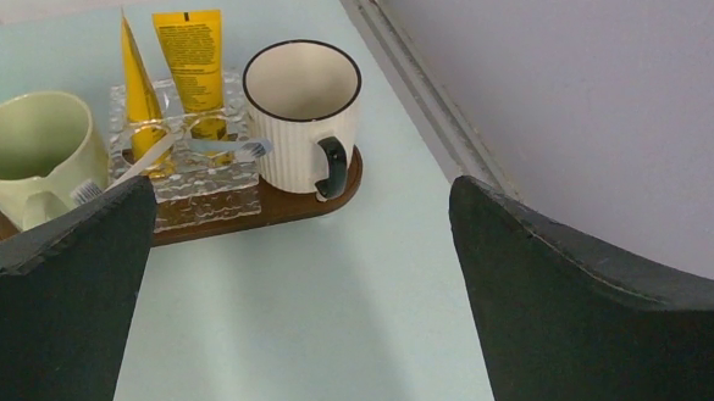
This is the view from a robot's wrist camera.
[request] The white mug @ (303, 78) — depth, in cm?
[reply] 43.2 cm
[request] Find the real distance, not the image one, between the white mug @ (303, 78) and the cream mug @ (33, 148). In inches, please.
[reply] 8.6 in
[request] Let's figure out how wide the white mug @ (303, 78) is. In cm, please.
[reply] 7.8 cm
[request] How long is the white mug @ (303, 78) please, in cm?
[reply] 12.2 cm
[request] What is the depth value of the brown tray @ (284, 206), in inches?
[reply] 17.1 in
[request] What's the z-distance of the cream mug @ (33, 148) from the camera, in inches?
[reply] 16.1 in
